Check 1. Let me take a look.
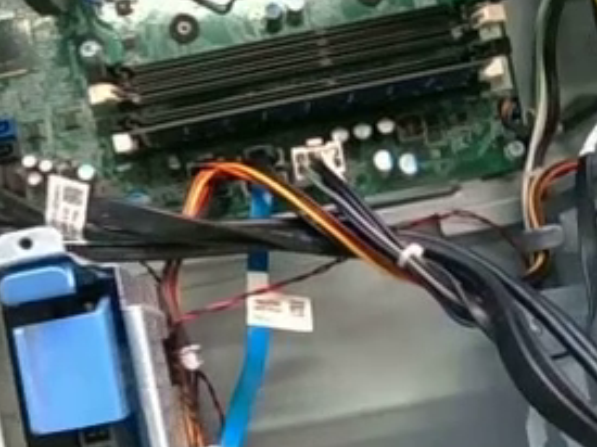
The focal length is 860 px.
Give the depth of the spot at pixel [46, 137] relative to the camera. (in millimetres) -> 342
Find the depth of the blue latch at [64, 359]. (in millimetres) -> 196
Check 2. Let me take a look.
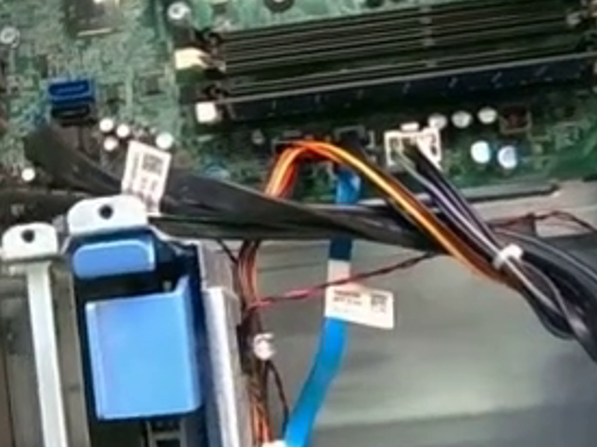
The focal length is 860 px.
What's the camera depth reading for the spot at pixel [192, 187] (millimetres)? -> 260
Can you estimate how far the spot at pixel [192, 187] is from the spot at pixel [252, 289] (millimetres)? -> 37
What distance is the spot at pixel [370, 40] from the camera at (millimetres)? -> 325
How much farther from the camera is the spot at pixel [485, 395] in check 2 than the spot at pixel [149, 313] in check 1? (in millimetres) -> 113
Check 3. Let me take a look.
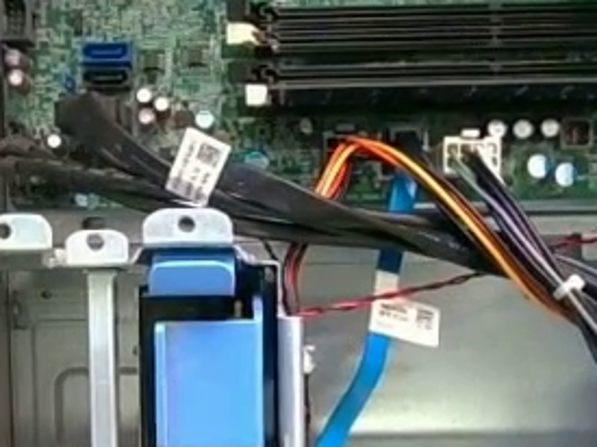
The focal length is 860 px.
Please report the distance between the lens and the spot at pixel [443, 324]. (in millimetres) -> 327
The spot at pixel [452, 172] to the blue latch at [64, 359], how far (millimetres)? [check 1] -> 198
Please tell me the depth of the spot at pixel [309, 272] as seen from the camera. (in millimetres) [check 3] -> 313
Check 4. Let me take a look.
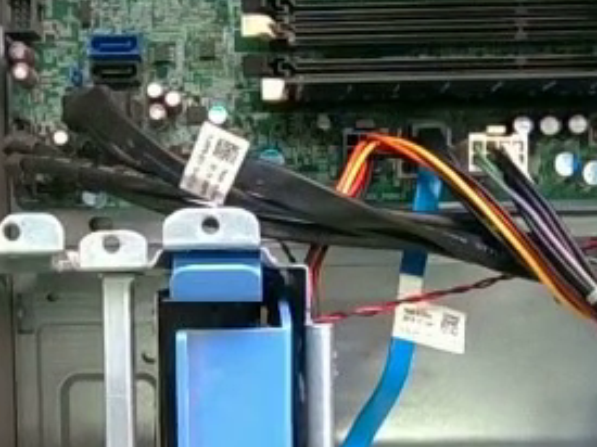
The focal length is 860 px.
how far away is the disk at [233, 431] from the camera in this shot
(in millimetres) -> 153
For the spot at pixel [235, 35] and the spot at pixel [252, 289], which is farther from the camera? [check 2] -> spot at pixel [235, 35]
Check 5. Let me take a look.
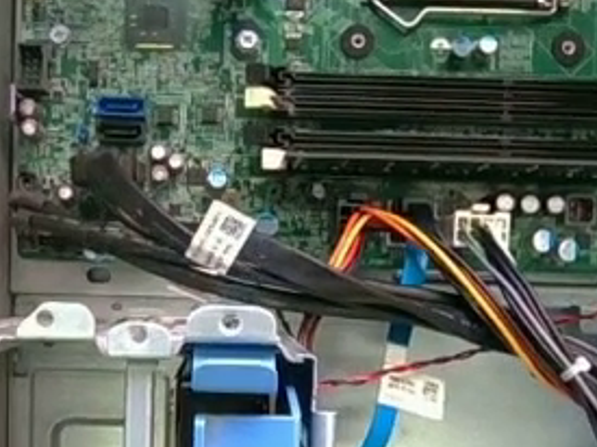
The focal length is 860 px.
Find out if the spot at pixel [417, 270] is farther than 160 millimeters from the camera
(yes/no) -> yes
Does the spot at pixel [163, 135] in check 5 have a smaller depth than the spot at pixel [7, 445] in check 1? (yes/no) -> no
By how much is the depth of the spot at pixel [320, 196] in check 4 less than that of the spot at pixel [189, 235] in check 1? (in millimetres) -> 51
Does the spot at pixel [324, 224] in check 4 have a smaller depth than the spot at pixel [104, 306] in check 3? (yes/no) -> no
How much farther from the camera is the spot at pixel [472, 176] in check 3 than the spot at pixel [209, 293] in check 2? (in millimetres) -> 84
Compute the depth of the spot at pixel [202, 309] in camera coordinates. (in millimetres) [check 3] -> 169
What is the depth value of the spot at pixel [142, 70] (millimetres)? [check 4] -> 294
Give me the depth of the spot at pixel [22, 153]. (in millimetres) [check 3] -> 279
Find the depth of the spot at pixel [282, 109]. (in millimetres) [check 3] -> 307
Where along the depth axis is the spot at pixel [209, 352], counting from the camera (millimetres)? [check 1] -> 347
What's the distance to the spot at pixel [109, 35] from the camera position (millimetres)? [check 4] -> 290
